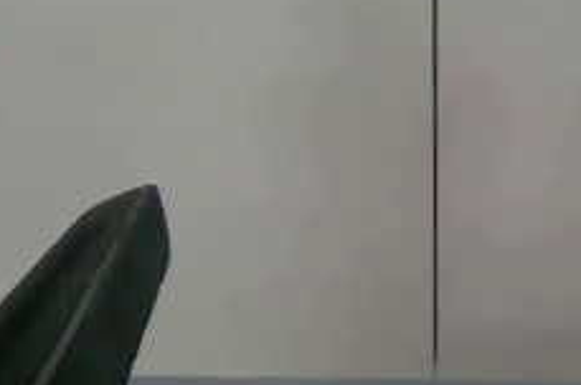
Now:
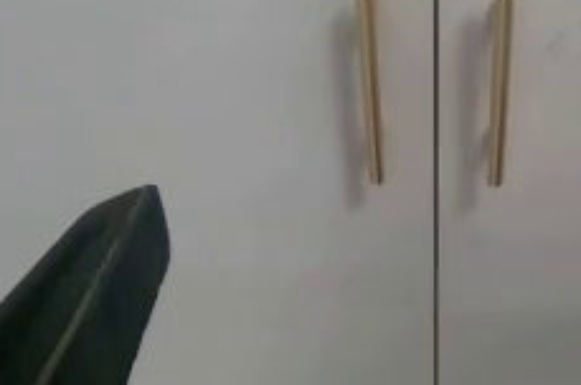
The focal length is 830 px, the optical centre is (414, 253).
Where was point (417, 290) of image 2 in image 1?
[412, 92]
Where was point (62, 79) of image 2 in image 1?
out of view
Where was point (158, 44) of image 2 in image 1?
out of view
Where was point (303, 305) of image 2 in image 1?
[272, 116]
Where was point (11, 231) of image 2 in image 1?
out of view
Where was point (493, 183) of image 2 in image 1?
out of view
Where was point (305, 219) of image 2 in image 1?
out of view
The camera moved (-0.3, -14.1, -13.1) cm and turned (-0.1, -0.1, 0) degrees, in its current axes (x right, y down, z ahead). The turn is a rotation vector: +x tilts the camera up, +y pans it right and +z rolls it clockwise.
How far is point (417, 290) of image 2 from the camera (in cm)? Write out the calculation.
Same point in image 1: (412, 92)
Lens distortion: small
Without the rotation = (412, 92) rotated by (0.1, 0.1, 0) degrees = (413, 90)
Parallax in y = 90 - 290 = -200 px
Pixels from centre = 90 - 253 = -163 px
Depth = (focal length · move down - pixels from centre · move ahead) / parallax = (830 · (-14.1) - (-163) · (-13.1)) / (-200) = (-11703 - 2135.3) / (-200) = -13838.3 / (-200) = 69.2 cm
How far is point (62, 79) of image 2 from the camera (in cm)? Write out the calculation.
Same point in image 1: out of view, so can't triangulate
Depth by eye ≈ 55.7 cm
